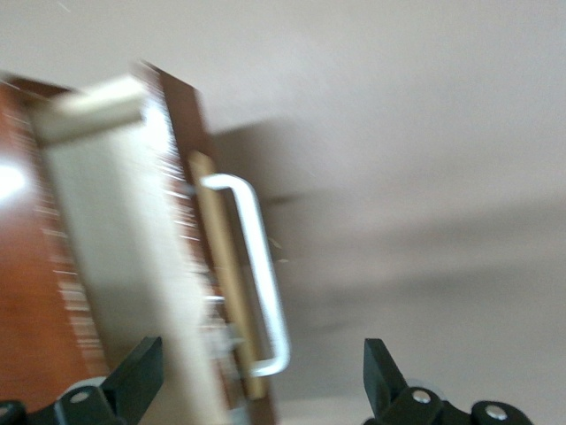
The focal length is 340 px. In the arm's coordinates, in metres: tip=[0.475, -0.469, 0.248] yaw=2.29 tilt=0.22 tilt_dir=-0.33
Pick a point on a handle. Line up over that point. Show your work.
Handle: pixel (217, 181)
Where the gripper would land: (317, 226)
Gap right in the image ≈ -0.062 m
Gap up in the image ≈ 0.069 m
Image right, in the arm's axes = (cos(yaw), sin(yaw)) = (cos(2.29), sin(2.29)) = (-0.659, 0.752)
Image up, in the arm's axes = (-sin(yaw), cos(yaw)) = (-0.752, -0.659)
Move = gap right · image right + gap up · image up = -0.062 · (-0.659, 0.752) + 0.069 · (-0.752, -0.659) = (-0.011, -0.092) m
Goal = tip + move = (0.475, -0.469) + (-0.011, -0.092) = (0.464, -0.561) m
Length of the move = √((-0.011)² + (-0.092)²) = 0.093 m
Lined up before moving (within 0.02 m)? 0.093 ≥ 0.02, so no
